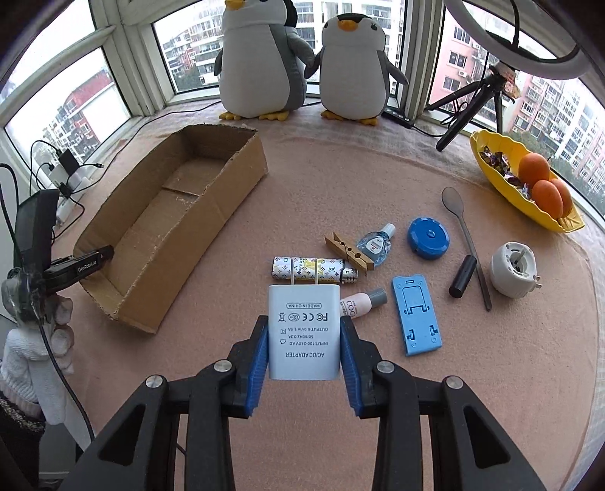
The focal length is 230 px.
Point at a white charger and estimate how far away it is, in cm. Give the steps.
Location: (303, 312)
Edges: (269, 319), (339, 319)
Apparent size = 339 - 269 = 70 px
Physical size ≈ 3.4 cm
Distance = focal length * physical size / apparent size = 230 * 3.4 / 70 = 11.2 cm
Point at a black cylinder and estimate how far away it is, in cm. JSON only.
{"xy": [463, 277], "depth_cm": 20.2}
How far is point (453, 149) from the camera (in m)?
0.33
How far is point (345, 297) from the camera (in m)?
0.22
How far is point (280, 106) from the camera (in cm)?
36.6
